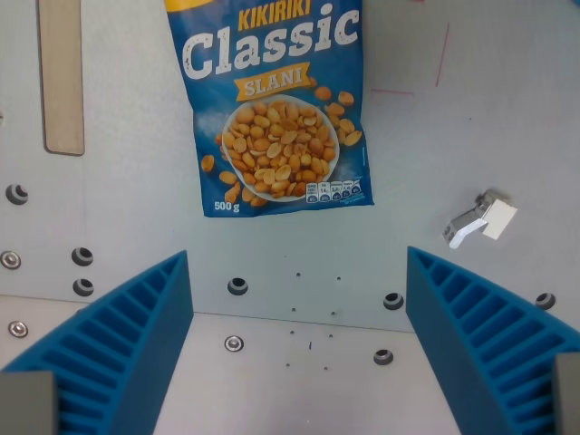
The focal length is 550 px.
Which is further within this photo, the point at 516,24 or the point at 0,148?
the point at 0,148

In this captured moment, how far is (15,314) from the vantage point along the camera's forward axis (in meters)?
0.506

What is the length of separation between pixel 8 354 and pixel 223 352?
0.204 metres

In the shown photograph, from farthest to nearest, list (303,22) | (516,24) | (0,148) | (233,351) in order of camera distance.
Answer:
(233,351)
(0,148)
(516,24)
(303,22)

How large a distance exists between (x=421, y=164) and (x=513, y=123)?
0.250 feet

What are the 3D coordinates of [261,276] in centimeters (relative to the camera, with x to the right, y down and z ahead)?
(-2.8, 4.8, 49.2)

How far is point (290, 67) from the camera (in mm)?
383

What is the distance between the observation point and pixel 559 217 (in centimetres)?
47.1

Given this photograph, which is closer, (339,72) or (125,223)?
(339,72)

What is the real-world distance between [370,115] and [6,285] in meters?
0.351

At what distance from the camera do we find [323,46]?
1.236ft

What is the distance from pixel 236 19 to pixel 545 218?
11.90 inches

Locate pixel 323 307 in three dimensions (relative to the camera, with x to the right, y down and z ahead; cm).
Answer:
(2.9, 7.8, 50.6)

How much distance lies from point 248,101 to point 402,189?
0.494 feet

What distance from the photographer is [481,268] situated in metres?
0.490

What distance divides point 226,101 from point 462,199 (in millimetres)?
213

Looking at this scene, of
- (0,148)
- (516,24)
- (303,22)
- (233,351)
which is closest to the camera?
(303,22)

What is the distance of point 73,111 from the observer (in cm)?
43.0

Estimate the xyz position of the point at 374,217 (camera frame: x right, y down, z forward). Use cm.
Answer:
(7.0, -0.5, 46.9)

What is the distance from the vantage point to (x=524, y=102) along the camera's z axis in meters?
0.429

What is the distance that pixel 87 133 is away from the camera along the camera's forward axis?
43.7cm

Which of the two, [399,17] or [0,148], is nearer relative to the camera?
[399,17]

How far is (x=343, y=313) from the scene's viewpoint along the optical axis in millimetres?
508
